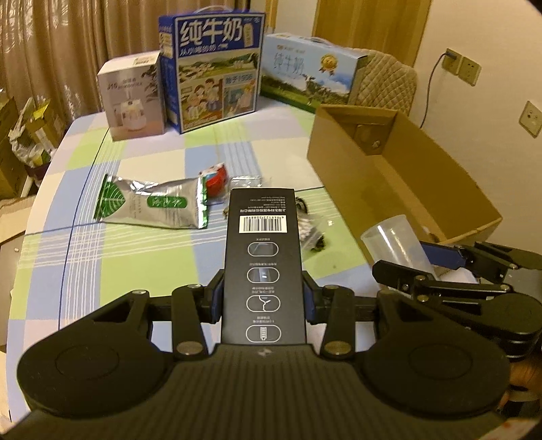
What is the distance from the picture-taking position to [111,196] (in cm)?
36.0

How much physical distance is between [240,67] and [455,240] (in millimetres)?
546

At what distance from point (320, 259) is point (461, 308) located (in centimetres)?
26.1

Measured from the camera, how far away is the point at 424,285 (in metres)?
0.132

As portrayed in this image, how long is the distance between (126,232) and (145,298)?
12.68 inches

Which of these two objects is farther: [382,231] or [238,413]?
[382,231]

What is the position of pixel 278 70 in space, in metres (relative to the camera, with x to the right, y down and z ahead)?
(0.042, -0.409, 0.640)

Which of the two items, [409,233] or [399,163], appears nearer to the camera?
[409,233]

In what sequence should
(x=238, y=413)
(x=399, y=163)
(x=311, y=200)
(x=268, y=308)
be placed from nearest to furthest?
1. (x=238, y=413)
2. (x=268, y=308)
3. (x=311, y=200)
4. (x=399, y=163)

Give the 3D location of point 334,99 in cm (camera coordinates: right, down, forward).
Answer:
(18.7, -30.8, 60.9)

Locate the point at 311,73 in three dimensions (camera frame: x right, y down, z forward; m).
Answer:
(0.126, -0.376, 0.596)

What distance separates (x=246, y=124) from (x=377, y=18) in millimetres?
633

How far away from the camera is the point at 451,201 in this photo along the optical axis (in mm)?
384

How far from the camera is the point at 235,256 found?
135 mm

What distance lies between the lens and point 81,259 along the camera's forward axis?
1.029 feet

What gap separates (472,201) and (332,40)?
25.69 inches

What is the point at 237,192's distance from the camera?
0.161 m

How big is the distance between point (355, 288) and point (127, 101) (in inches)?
22.12

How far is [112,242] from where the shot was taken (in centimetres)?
34.3

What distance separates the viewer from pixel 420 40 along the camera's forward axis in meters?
0.698

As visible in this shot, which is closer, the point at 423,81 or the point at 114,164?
the point at 114,164

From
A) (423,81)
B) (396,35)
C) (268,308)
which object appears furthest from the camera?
(423,81)

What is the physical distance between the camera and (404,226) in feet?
0.638
